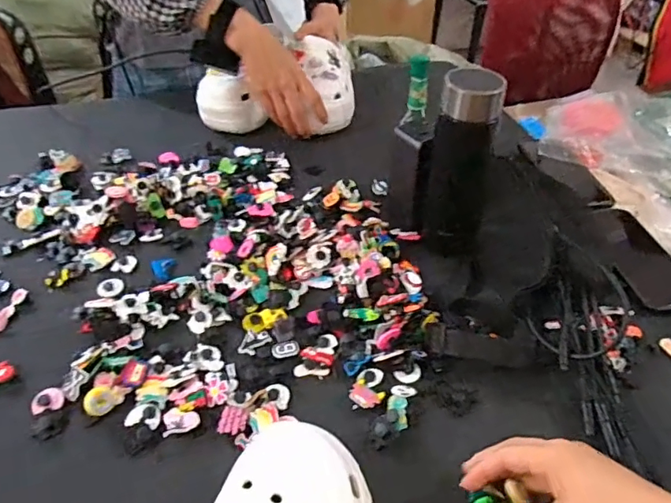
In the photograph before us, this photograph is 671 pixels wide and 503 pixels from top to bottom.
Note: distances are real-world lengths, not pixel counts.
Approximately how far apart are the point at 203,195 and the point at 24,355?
0.273 metres

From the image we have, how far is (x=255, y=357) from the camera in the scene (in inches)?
19.34

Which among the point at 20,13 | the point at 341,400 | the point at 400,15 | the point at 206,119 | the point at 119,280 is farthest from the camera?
the point at 400,15

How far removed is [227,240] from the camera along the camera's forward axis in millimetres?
610

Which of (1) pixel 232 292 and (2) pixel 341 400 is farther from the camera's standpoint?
(1) pixel 232 292

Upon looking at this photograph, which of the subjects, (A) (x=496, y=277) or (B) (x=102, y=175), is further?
(B) (x=102, y=175)

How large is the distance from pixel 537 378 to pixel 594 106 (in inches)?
21.69

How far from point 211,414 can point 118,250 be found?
261mm

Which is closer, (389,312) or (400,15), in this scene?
(389,312)

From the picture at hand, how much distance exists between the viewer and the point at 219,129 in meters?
0.807

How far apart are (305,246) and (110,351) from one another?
230 mm

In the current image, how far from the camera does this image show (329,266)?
1.920 ft

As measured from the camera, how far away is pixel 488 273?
53.4 cm

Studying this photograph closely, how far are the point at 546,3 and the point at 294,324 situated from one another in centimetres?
147.9

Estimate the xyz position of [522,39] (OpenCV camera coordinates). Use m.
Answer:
(0.588, -0.668, 1.566)

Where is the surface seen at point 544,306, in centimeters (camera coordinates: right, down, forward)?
(20.9, 5.5, 49.7)

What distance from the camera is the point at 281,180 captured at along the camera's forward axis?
0.711 metres

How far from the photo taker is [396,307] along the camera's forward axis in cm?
50.8

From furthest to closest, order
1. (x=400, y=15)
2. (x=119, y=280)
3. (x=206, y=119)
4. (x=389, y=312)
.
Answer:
(x=400, y=15) > (x=206, y=119) > (x=119, y=280) > (x=389, y=312)

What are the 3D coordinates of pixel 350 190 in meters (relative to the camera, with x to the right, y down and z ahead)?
(0.021, -0.084, 0.691)

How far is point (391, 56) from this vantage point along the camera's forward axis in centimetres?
151.7

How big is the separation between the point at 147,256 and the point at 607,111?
2.359ft

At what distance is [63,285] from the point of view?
1.871 ft
